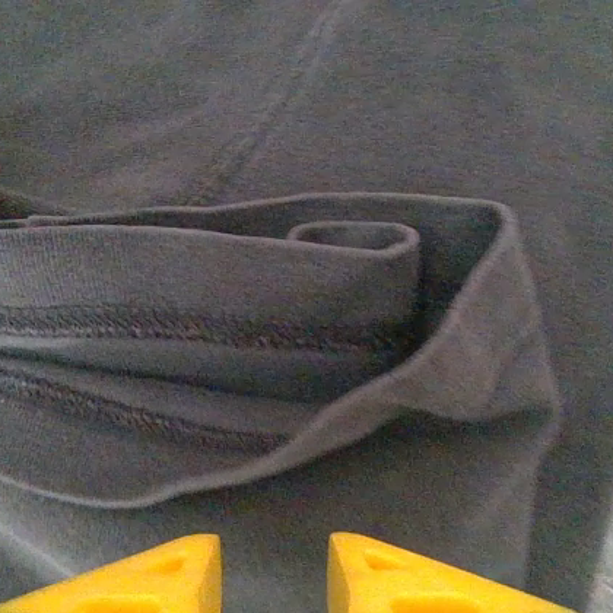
Operator: How far forward until the jaws are level with the cloth located at (272, 276)?
Robot: 1.7 inches.
Operator: need to line up on the cloth located at (272, 276), how much each way
Robot: Left: 0.0 inches and up: 1.3 inches.
